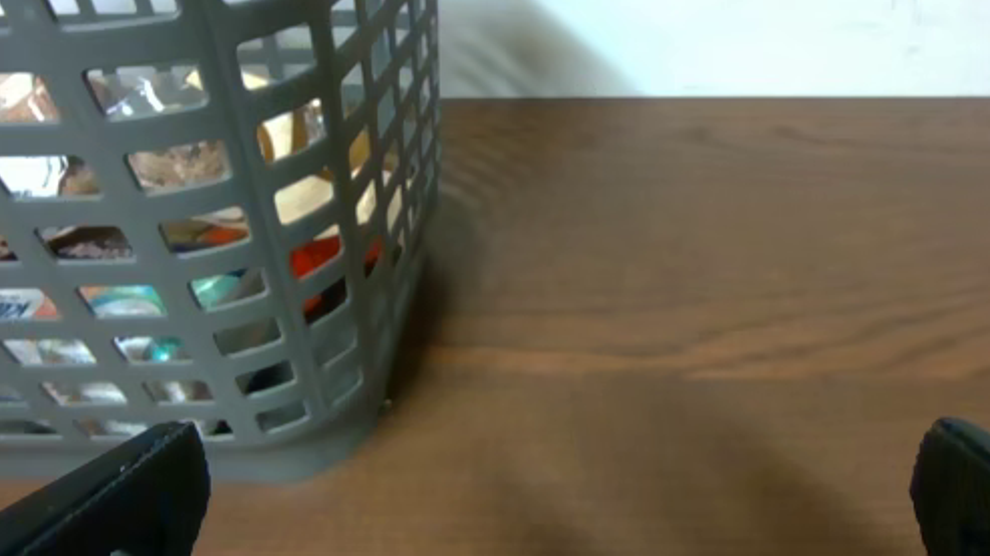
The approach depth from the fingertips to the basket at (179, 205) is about 9 cm.
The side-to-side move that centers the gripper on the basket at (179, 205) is 11 cm to the left.
